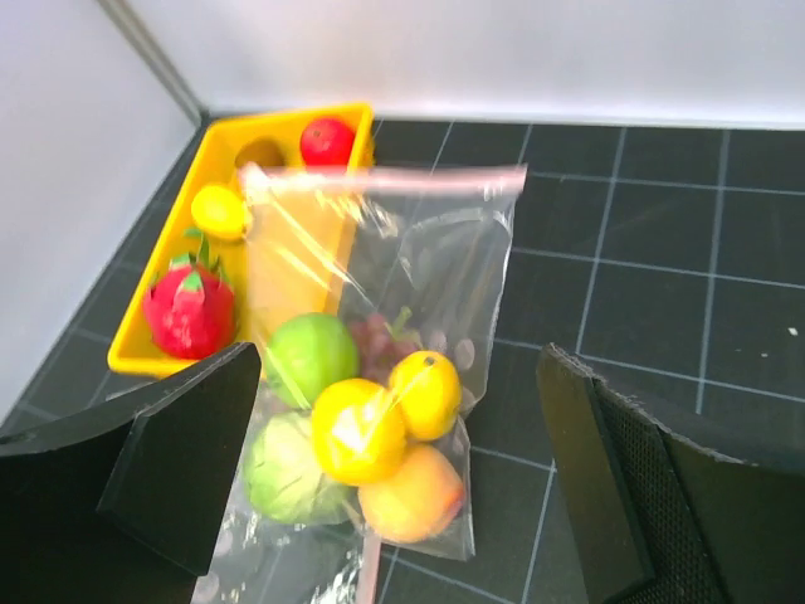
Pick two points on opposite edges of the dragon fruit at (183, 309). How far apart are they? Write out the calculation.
Actual size ≈ 8.9 cm
Edge pixels: (148, 322), (232, 292)
Size in pixels = √((232 - 148)² + (322 - 292)²) = 89 px
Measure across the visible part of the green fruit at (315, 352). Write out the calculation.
Actual size ≈ 7.6 cm
Edge pixels: (271, 384), (348, 330)
Size in pixels = √((348 - 271)² + (384 - 330)²) = 94 px
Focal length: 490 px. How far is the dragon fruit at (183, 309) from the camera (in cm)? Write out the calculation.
Depth = focal length × actual size / size in pixels = 490 × 8.9 / 89 = 49.0 cm
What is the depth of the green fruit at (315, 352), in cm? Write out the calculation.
Depth = focal length × actual size / size in pixels = 490 × 7.6 / 94 = 39.6 cm
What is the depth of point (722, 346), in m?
0.429
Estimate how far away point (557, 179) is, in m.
0.563
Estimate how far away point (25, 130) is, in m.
0.618
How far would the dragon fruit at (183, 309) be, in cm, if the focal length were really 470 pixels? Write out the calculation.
Depth = focal length × actual size / size in pixels = 470 × 8.9 / 89 = 47.0 cm
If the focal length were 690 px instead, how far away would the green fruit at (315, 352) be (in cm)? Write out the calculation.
Depth = focal length × actual size / size in pixels = 690 × 7.6 / 94 = 55.8 cm
